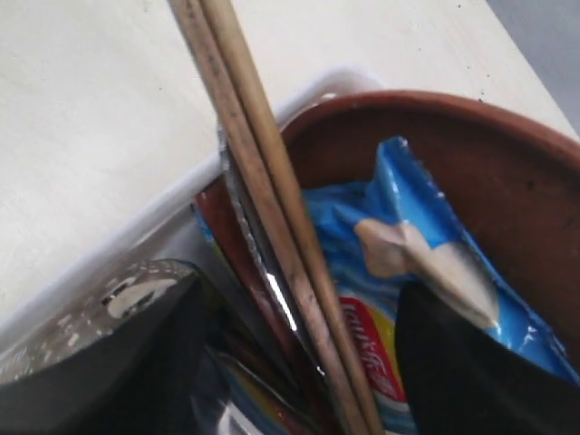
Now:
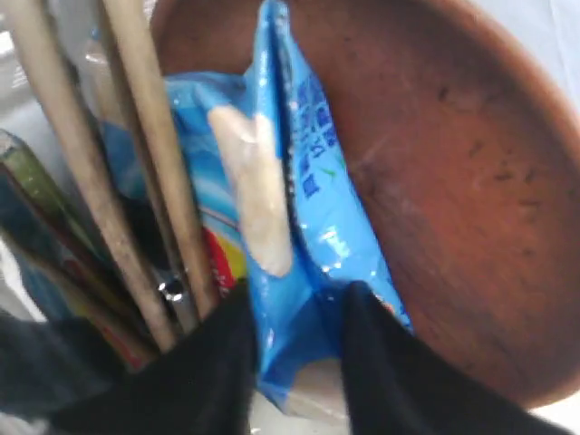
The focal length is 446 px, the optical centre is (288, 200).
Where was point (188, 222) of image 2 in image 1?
[338, 312]
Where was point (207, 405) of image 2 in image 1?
on the gripper
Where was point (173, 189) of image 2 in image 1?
[324, 288]
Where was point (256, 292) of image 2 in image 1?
moved
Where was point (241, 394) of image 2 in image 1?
on the gripper
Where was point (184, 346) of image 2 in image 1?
on the gripper
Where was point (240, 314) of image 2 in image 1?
on the gripper
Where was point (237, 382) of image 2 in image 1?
on the gripper
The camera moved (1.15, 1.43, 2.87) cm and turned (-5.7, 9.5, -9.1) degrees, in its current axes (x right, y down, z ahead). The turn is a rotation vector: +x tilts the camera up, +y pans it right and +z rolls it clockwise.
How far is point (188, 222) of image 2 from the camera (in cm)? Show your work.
Match in image 1: (338, 312)
Lens distortion: small
With the camera's turn undone = (338, 312) rotated by (5.7, -9.5, 9.1) degrees = (249, 266)
Shift in x = 249 - 188 = 61 px
Pixels from centre = 249 - 288 = -39 px
Depth = (focal length · move right - pixels from centre · move ahead) / shift = (446 · 1.15 - (-39) · 2.87) / 61 = (512.9 - (-111.93)) / 61 = 624.83 / 61 = 10.2 cm
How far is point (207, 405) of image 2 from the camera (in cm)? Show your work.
Match in image 1: it moves with the camera, so can't triangulate
Depth by eye ≈ 6.1 cm
